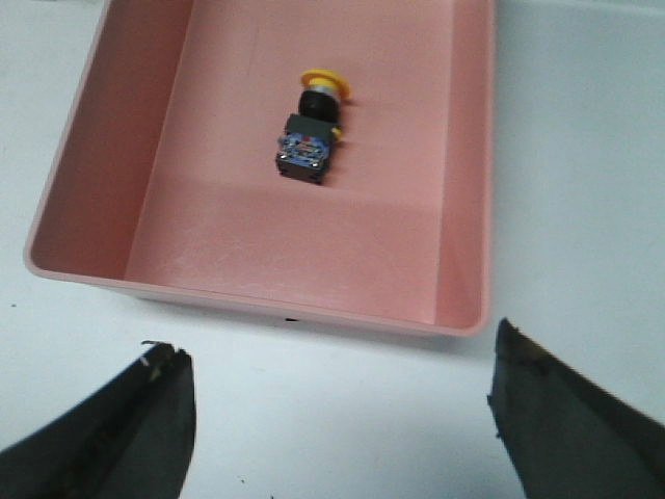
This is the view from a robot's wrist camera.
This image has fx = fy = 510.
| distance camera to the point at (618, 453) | 68 mm |
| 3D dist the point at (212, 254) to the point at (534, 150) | 256 mm |
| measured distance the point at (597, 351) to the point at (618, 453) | 320 mm |
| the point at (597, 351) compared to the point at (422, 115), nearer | The point at (597, 351) |
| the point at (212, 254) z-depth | 367 mm |
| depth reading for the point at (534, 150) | 396 mm |
